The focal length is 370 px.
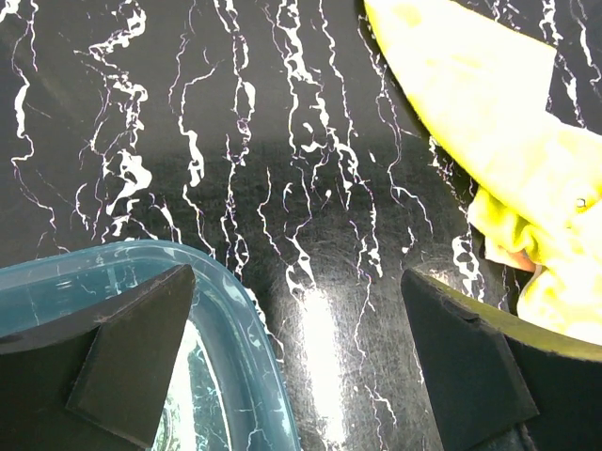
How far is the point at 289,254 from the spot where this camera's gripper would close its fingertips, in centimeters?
18.0

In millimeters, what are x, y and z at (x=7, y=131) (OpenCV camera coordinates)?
(-250, -83, 307)

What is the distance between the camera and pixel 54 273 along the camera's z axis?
0.237m

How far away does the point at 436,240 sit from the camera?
0.356 meters

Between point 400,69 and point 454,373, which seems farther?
point 400,69

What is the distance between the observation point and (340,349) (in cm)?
32.2

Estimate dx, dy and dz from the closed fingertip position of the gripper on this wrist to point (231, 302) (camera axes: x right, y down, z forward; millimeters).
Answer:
(-46, 30, 98)

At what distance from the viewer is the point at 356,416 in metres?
0.314

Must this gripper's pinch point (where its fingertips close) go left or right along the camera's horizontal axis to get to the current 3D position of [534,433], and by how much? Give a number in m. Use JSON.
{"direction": "right", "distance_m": 0.046}

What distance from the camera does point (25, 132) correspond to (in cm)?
31.0

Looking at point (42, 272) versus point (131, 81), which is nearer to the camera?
point (42, 272)

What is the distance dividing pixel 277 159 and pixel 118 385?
27.5 cm

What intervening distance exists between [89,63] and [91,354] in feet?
1.121

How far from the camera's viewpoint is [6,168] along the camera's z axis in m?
0.302

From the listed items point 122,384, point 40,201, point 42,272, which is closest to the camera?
point 122,384

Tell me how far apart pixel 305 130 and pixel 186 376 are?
9.57 inches

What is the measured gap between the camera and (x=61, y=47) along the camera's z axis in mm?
328

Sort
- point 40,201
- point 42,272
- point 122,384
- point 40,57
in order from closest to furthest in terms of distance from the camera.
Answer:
point 122,384, point 42,272, point 40,201, point 40,57

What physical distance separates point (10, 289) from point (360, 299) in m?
0.261

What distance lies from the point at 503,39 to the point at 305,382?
0.425m

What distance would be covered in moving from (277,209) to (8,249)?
8.68 inches

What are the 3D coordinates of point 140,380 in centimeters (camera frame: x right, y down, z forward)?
(-4.6, 4.3, 10.3)

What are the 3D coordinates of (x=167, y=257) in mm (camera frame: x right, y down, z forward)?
(-89, 19, 243)

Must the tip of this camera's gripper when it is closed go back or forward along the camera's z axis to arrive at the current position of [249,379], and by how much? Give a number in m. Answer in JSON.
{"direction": "forward", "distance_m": 0.140}

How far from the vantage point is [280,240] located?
0.330 meters

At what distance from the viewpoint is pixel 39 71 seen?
0.321 m
